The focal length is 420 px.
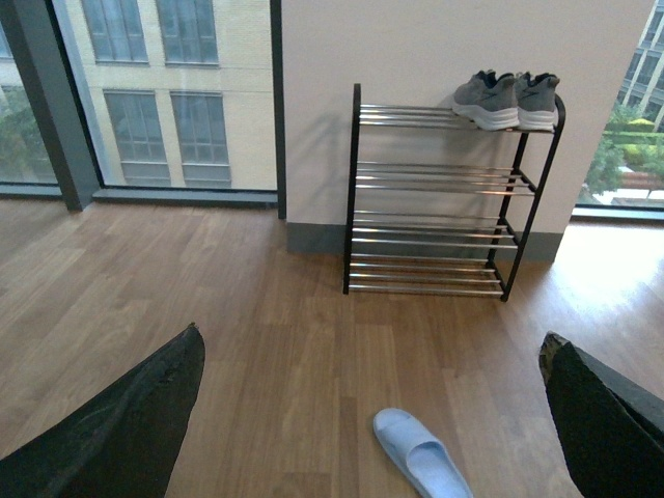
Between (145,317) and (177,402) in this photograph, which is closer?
(177,402)

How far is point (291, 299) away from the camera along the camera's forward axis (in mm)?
1145

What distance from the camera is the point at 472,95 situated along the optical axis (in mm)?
918

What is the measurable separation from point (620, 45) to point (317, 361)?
105.6 centimetres

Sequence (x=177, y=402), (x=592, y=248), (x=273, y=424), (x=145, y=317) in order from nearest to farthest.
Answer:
(x=177, y=402) → (x=273, y=424) → (x=145, y=317) → (x=592, y=248)

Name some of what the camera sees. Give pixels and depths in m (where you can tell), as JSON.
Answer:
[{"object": "rack", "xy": [436, 185]}, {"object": "shoes", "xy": [506, 100], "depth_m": 0.854}]

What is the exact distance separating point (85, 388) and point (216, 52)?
4.258 ft

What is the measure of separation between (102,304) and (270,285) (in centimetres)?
45.1

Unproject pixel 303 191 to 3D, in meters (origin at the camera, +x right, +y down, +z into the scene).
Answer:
(-0.084, -0.190, 1.242)

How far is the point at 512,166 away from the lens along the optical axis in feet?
3.854

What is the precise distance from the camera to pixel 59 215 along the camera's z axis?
1.553 m

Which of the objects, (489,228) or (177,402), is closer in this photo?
(177,402)

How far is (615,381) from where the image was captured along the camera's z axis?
78 mm

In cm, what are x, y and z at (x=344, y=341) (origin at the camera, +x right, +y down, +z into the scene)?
(3.2, 21.0, 100.5)

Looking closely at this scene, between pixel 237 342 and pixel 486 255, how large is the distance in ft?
2.725

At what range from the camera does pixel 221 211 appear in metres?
1.607

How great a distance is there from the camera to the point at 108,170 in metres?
1.861

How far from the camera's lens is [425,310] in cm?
111.3
